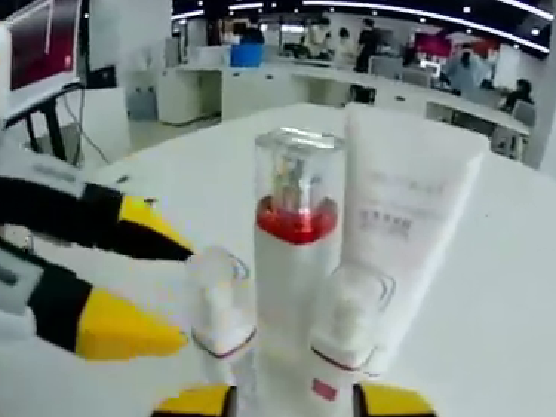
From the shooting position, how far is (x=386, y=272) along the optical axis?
132 millimetres

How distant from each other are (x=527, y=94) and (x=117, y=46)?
214.60 inches

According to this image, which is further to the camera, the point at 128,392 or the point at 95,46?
the point at 95,46

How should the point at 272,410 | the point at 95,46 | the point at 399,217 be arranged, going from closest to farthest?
the point at 399,217 → the point at 272,410 → the point at 95,46

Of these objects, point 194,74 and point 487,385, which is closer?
point 487,385

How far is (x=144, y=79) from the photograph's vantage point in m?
3.934

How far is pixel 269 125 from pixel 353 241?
2.429ft

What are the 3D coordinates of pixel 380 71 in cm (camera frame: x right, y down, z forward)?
(146.7, -205.5, 410.9)

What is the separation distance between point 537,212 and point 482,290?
0.379 metres

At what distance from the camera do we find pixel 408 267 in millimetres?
130

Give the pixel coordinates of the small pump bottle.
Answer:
[221,330]

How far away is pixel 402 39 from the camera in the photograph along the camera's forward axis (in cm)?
451.5

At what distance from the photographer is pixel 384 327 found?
149mm

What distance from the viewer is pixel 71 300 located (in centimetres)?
9.6

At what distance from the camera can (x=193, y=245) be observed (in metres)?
0.352

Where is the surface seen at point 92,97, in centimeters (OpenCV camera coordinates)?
(-122.7, -77.9, 171.7)

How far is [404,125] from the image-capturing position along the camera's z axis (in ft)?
0.373

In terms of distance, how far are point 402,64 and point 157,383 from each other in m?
4.698
